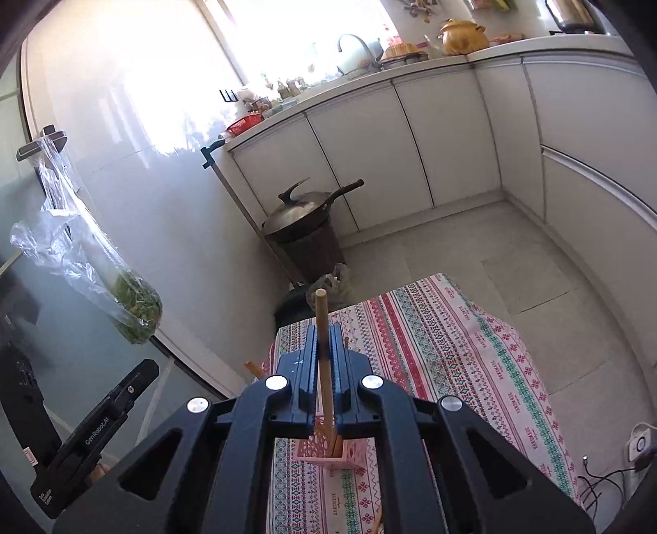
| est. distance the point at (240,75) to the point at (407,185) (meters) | 1.404 |
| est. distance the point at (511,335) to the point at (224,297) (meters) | 0.810 |
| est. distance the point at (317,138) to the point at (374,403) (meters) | 1.116 |
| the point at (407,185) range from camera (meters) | 1.090 |
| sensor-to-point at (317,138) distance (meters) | 0.999 |
